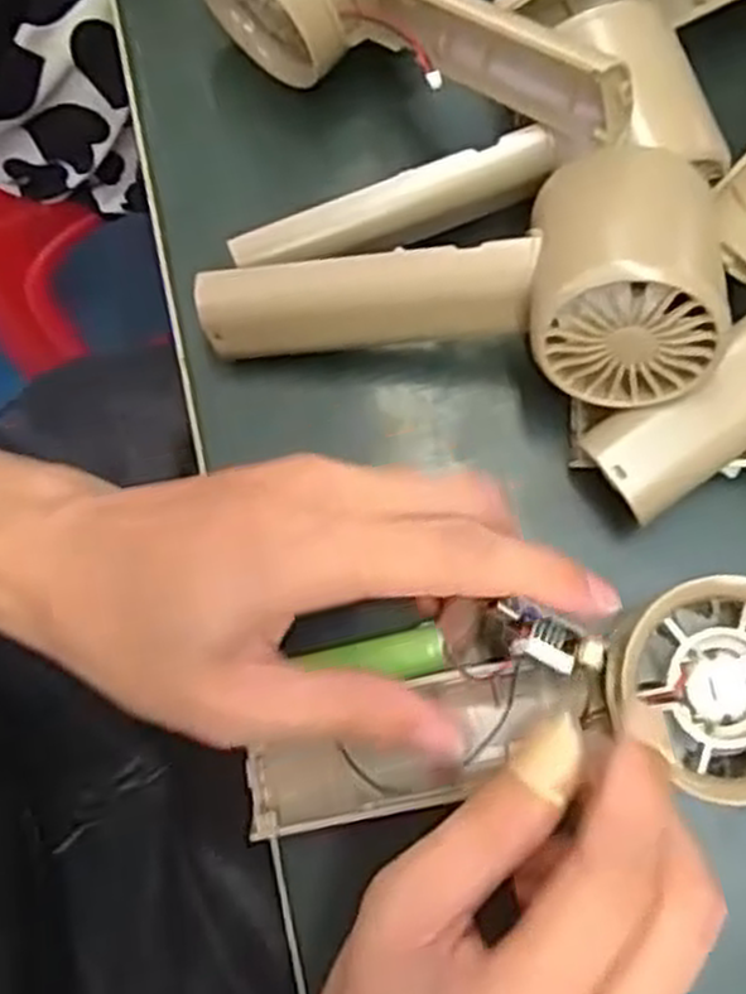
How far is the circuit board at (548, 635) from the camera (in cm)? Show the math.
Edge pixels: (491, 613), (606, 654)
Physical size ~ 3.0 cm
Apparent size = sqrt((606 - 491)**2 + (654 - 613)**2) = 122 px
Focal length ~ 1010 px
Depth = focal length * physical size / apparent size = 1010 * 3.0 / 122 = 24.8 cm
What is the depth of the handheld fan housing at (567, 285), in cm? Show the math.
Edge pixels: (213, 352), (716, 193)
Physical size ~ 15.7 cm
Apparent size = sqrt((716 - 213)**2 + (352 - 193)**2) = 528 px
Depth = focal length * physical size / apparent size = 1010 * 15.7 / 528 = 30.0 cm
